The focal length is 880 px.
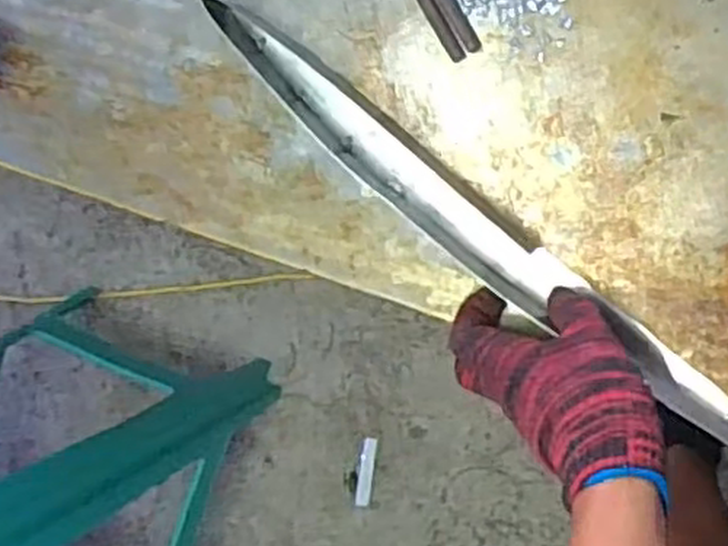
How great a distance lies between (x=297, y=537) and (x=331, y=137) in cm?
99.9

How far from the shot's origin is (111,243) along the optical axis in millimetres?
1473

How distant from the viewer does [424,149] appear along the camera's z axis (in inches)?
21.28

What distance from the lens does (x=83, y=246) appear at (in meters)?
1.487

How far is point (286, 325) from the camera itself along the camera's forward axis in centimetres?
141.1

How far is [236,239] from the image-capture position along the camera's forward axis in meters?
0.603

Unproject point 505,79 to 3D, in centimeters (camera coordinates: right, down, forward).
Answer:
(8.9, -12.1, 53.4)

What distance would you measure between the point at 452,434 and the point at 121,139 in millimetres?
875

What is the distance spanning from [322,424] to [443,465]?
0.631 feet

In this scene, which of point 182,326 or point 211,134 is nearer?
point 211,134

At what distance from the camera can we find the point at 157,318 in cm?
151.4

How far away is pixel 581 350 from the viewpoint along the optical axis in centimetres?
47.8

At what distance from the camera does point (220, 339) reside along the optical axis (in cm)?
147.3

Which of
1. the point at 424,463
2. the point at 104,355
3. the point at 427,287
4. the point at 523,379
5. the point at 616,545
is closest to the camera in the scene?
the point at 616,545

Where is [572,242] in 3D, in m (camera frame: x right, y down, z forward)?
(0.130, -0.019, 0.533)

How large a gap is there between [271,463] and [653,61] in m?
1.063

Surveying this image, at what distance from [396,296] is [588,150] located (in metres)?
0.154

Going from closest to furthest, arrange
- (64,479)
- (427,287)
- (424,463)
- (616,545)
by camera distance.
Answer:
(616,545) → (427,287) → (64,479) → (424,463)

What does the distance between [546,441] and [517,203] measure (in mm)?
146

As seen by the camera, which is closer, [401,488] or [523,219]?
[523,219]

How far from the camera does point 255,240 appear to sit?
1.961 ft

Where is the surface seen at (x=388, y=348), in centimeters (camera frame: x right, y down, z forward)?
(4.5, 11.0, 137.4)

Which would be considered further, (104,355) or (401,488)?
(104,355)
